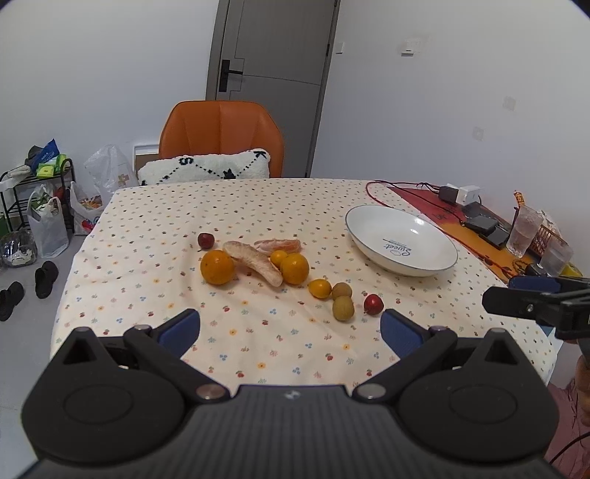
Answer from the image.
- Locate the small yellow citrus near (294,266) in 3D relative to the camera. Output x, y, z in inches, where the axes are x forward, y right, z up.
= 13.3, 0.1, -1.0
